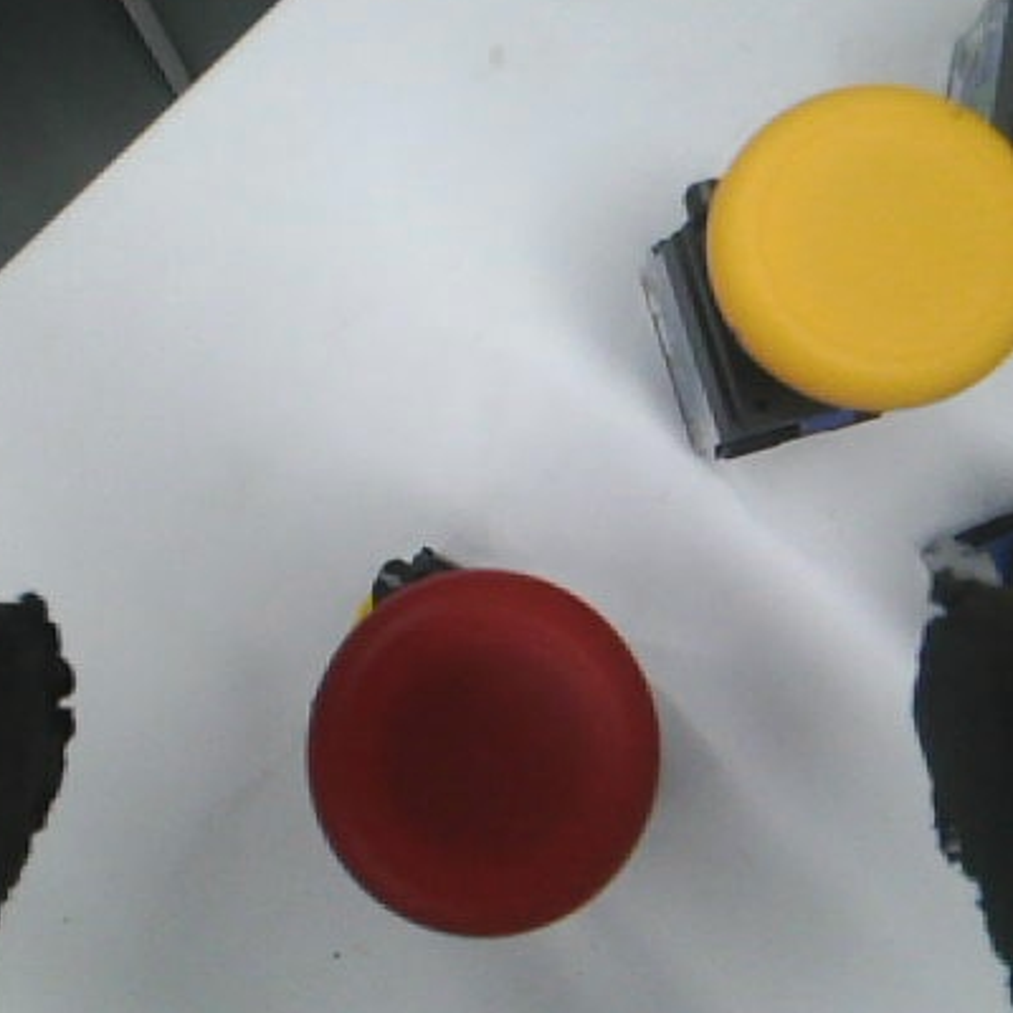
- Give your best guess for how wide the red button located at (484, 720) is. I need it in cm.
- It measures about 3.8 cm.
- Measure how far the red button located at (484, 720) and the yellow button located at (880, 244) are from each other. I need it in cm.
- approx 6.9 cm
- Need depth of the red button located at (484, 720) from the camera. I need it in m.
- It's 0.136 m away.
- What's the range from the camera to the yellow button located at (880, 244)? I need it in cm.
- Approximately 14.2 cm.
